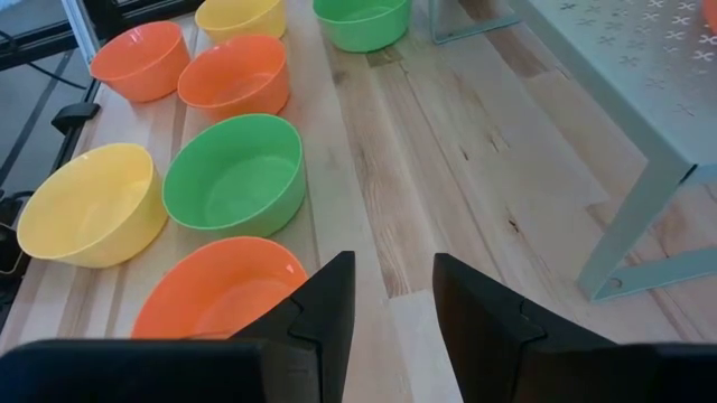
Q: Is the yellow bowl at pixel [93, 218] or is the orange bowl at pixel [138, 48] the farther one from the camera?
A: the orange bowl
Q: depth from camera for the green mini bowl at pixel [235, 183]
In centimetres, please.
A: 34.0 centimetres
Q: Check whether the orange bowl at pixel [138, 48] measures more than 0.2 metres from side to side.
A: no
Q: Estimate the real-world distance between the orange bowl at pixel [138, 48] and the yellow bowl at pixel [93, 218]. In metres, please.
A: 0.265 metres
